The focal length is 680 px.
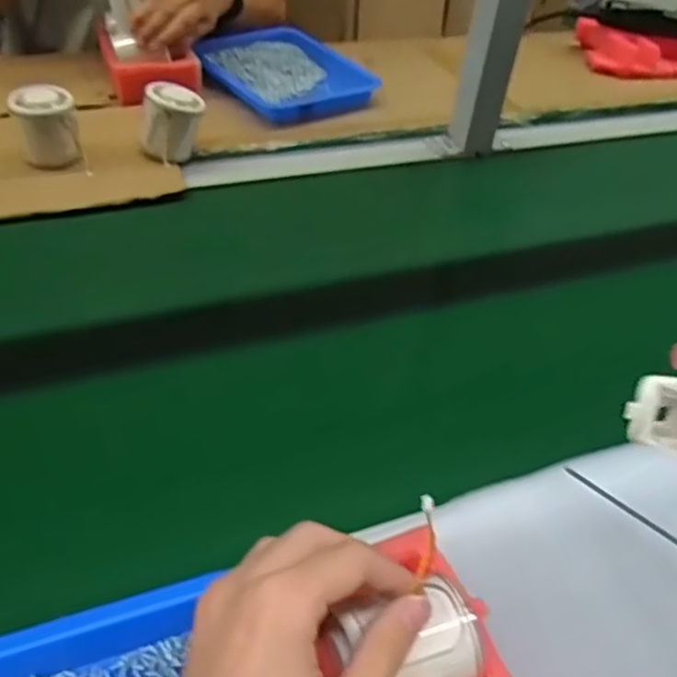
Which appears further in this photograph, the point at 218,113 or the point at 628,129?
the point at 628,129

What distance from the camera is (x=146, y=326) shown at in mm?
668

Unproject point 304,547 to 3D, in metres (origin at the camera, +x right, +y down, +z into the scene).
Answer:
(-0.014, 0.085, 0.275)

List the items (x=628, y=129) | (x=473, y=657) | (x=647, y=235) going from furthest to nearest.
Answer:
(x=628, y=129)
(x=647, y=235)
(x=473, y=657)

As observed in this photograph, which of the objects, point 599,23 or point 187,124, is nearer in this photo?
point 187,124

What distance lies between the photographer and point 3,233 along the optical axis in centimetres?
59.3

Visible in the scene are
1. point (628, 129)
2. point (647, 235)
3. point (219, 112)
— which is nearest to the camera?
point (647, 235)

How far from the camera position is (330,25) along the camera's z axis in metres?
1.933

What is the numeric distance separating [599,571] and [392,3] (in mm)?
1843

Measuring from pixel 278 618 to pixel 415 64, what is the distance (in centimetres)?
83.5

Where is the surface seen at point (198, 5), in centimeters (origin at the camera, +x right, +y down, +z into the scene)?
(-15.6, -37.0, 75.6)

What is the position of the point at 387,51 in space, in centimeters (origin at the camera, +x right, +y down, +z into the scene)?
(6.9, -40.4, 95.4)

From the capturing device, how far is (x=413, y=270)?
0.745 meters

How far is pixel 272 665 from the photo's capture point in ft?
0.734

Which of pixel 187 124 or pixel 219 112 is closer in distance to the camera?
pixel 187 124

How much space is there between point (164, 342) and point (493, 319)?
338 millimetres

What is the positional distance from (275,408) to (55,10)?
2.087ft

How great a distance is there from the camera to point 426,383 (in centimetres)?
72.1

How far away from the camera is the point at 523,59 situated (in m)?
1.046

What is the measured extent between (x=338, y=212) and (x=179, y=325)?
20.5 centimetres

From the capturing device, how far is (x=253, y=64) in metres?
0.853

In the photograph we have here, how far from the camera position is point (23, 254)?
60.2 centimetres

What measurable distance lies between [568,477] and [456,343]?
0.306m
